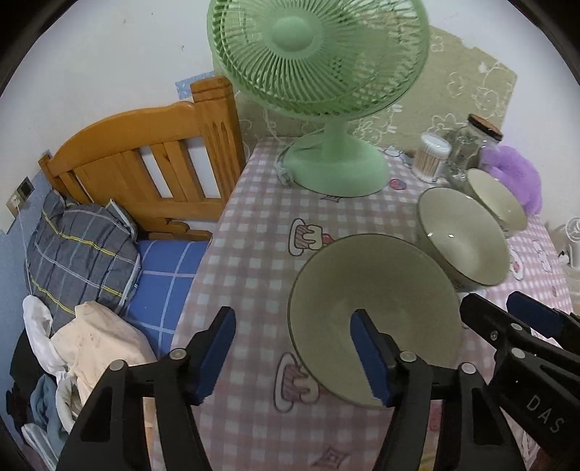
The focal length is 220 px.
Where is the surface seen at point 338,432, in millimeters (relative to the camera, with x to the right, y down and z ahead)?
(39, 151, 139)

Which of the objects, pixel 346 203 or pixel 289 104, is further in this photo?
pixel 346 203

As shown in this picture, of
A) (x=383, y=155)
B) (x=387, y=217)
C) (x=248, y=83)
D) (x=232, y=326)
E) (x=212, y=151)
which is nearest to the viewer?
(x=232, y=326)

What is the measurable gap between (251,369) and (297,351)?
0.268 ft

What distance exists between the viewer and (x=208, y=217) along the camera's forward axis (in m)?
0.604

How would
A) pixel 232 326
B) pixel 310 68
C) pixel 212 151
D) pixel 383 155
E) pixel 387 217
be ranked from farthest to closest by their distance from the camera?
pixel 212 151 > pixel 383 155 > pixel 387 217 > pixel 310 68 > pixel 232 326

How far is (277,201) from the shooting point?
29.0 centimetres

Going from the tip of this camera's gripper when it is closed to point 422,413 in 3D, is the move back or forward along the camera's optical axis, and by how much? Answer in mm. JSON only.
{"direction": "back", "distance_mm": 86}

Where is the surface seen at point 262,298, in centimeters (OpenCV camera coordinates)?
(-2.9, 4.4, 21.4)

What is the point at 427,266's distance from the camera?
15.1 cm

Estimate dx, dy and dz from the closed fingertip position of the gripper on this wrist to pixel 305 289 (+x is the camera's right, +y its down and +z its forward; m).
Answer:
(0.009, -0.011, 0.016)

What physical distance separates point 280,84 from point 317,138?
7.69 inches

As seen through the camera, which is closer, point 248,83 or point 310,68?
point 310,68

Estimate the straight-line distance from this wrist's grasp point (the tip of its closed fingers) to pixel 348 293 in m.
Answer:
0.060

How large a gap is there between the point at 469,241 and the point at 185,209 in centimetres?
66.1

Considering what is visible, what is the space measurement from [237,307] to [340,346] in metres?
0.108

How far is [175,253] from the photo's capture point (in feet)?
1.969

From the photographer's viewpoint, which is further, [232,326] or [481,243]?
[481,243]

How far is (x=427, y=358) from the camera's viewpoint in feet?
0.407

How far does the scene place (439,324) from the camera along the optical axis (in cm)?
13.5

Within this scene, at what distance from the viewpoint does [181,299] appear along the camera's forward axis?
0.519m

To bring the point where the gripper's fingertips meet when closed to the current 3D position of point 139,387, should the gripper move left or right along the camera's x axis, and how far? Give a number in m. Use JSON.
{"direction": "left", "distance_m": 0.056}

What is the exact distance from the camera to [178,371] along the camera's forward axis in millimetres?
62

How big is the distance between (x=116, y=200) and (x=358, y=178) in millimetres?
756

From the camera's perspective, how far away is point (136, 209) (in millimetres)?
608

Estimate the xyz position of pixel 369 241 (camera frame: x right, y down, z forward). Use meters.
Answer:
(0.059, -0.009, 0.164)

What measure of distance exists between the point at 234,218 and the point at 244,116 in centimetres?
25.5
